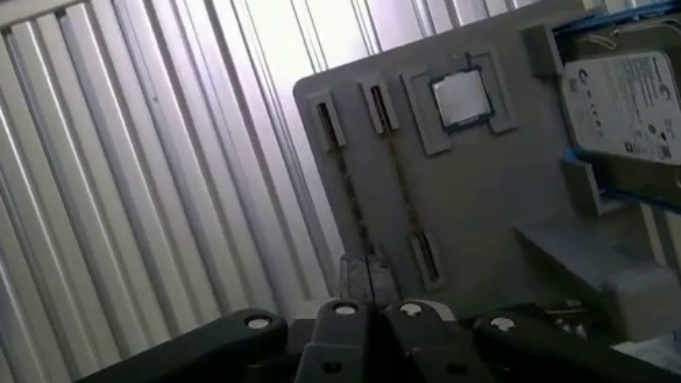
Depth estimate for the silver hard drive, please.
I'd estimate 27.4 cm.
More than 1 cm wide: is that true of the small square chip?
yes
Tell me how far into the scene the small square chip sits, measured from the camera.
Estimated at 35.4 cm.
